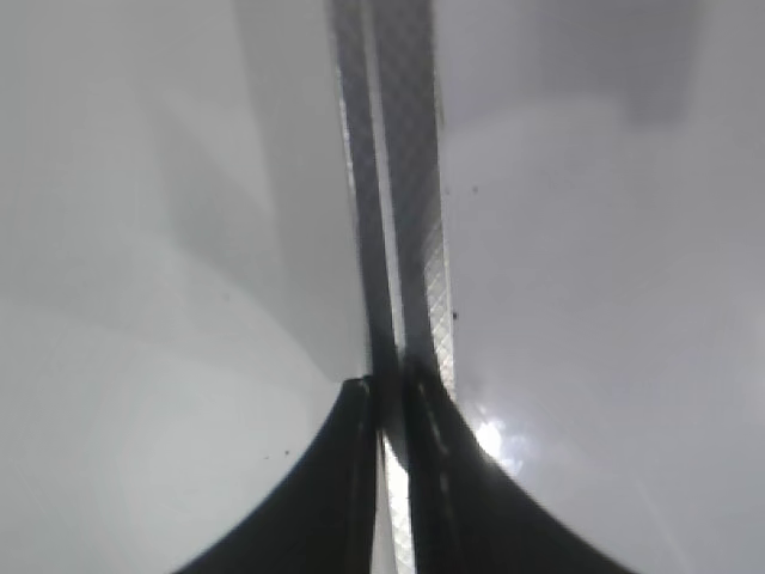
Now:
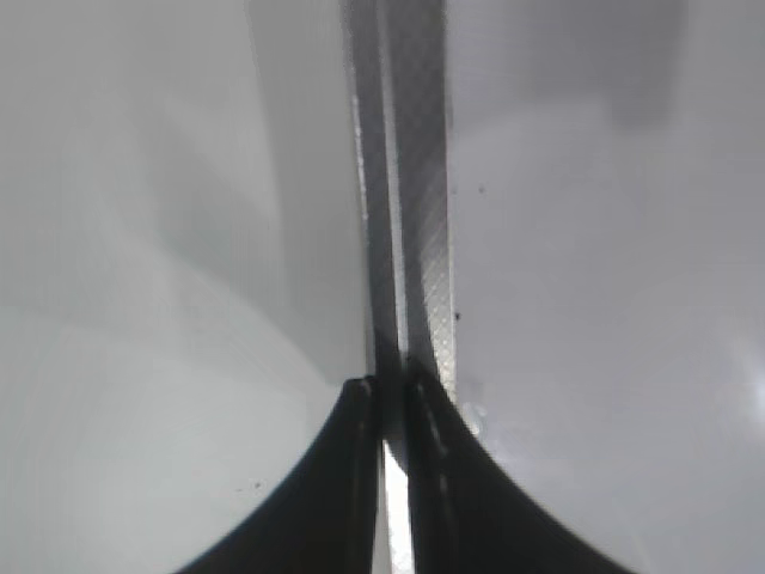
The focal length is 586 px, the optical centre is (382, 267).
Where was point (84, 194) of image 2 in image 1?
[85, 164]
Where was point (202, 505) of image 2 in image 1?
[213, 477]
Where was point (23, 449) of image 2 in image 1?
[34, 422]
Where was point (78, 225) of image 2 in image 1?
[80, 196]
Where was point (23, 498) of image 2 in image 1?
[36, 470]
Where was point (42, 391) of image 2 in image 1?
[51, 365]
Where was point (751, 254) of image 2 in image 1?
out of view
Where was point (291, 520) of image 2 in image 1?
on the gripper
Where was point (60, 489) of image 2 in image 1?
[72, 462]
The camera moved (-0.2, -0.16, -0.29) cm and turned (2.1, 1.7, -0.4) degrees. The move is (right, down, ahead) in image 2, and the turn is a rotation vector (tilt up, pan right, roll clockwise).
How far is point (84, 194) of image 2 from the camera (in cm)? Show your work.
In image 1: (85, 164)
Lens distortion: small
With the camera's turn undone = (85, 164) rotated by (-2.1, -1.7, 0.4) degrees = (65, 182)
Parallax in x = 65 - 84 = -19 px
Pixels from centre = 65 - 382 = -317 px
Depth = (focal length · move right - pixels from centre · move ahead) / parallax = (586 · (-0.2) - (-317) · (-0.29)) / (-19) = (-117.2 - 91.93) / (-19) = -209.13 / (-19) = 11.0 cm
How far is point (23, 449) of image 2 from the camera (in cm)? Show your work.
In image 1: (34, 422)
Lens distortion: small
With the camera's turn undone = (34, 422) rotated by (-2.1, -1.7, 0.4) degrees = (5, 446)
Parallax in x = 5 - 23 = -18 px
Pixels from centre = 5 - 382 = -377 px
Depth = (focal length · move right - pixels from centre · move ahead) / parallax = (586 · (-0.2) - (-377) · (-0.29)) / (-18) = (-117.2 - 109.33) / (-18) = -226.53 / (-18) = 12.6 cm
